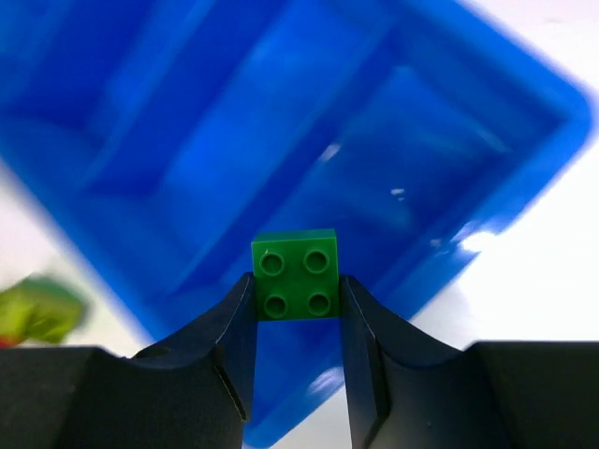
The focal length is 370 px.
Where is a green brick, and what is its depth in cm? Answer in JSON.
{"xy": [296, 274], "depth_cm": 13.5}
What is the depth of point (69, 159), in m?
0.241
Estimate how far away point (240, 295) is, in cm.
11.8
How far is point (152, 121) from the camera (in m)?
0.223
